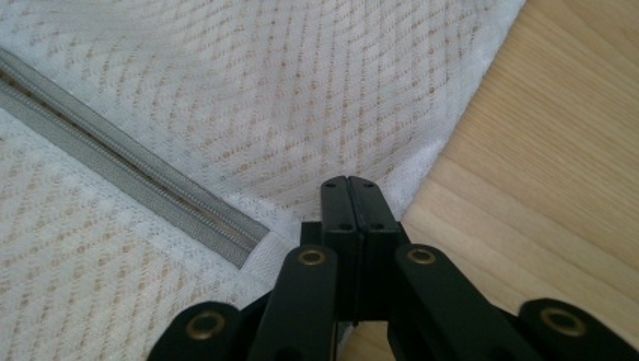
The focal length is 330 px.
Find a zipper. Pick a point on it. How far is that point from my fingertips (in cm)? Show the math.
Where the fingertips would meet: at (344, 199), depth ≈ 11.2 cm
Zipper: at (151, 187), depth ≈ 11.9 cm
Forward = object depth - fingertip depth = 11.9 - 11.2 = 0.7 cm
Right of the fingertips ≈ -7.0 cm
Down from the fingertips ≈ -0.4 cm
Distance = sqrt(forward^2 + right^2 + down^2) = sqrt(0.7^2 + (-7.0)^2 + (-0.4)^2) = 7.0 cm
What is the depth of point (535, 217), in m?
0.153
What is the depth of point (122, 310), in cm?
10.4
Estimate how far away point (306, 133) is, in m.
0.134
